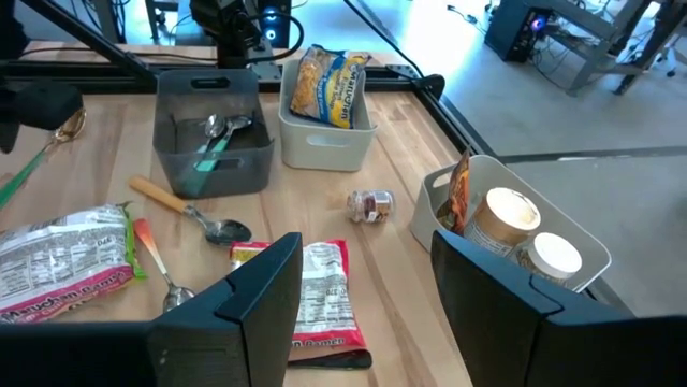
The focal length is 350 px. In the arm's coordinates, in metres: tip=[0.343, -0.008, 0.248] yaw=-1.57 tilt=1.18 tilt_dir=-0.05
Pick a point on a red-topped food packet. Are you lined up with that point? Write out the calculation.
Red-topped food packet: at (309, 285)
Spot straight below the gripper: below the picture
Offset right in the picture ≈ -0.020 m
Offset up in the picture ≈ 0.124 m
Picture right, in the arm's axes = (cos(yaw), sin(yaw)) = (cos(-1.57), sin(-1.57)) = (0.001, -1.000)
Picture up, in the arm's axes = (-sin(yaw), cos(yaw)) = (1.000, 0.001)
Move = offset right × picture right + offset up × picture up = -0.020 × (0.001, -1.000) + 0.124 × (1.000, 0.001) = (0.124, 0.020) m
Goal = tip + move = (0.343, -0.008) + (0.124, 0.020) = (0.467, 0.012) m
Length of the move = √(0.124² + 0.020²) = 0.126 m
Lined up (within 0.02 m)? 0.126 ≥ 0.02, so no
